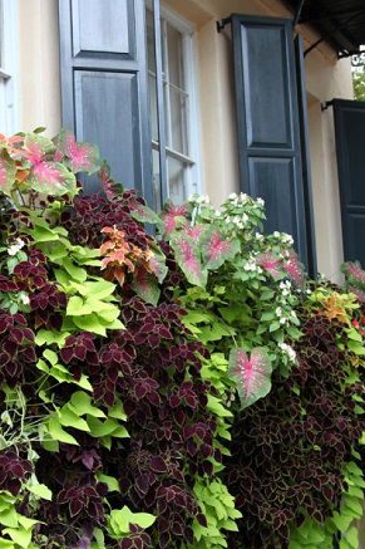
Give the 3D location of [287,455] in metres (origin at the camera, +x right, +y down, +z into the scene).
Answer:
(0.62, 1.06, 4.74)

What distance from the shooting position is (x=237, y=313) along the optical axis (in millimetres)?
4695

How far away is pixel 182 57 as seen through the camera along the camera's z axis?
21.1ft

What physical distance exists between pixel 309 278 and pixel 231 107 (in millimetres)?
1464

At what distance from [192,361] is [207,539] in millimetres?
905

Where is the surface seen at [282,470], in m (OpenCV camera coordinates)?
(0.59, 1.14, 4.72)

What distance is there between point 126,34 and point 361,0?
144 inches

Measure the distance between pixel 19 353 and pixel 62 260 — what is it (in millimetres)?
523

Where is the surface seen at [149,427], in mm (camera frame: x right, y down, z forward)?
(-146, 688, 3625)

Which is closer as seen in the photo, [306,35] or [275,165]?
[275,165]

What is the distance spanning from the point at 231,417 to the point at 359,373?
1759 millimetres

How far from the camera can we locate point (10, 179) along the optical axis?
11.1ft

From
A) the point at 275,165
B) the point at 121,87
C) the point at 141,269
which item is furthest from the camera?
the point at 275,165

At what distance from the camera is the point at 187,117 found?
20.9ft

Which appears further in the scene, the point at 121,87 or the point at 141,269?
the point at 121,87

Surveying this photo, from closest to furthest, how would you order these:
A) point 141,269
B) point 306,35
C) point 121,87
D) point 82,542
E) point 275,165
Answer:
point 82,542 < point 141,269 < point 121,87 < point 275,165 < point 306,35

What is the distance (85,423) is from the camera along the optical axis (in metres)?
3.16

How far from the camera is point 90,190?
4.22 meters

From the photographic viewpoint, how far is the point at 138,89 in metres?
4.62

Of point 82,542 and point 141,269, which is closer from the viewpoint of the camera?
point 82,542

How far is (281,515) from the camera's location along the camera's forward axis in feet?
14.8

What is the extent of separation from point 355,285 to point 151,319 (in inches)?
117

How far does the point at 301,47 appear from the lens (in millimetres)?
6985
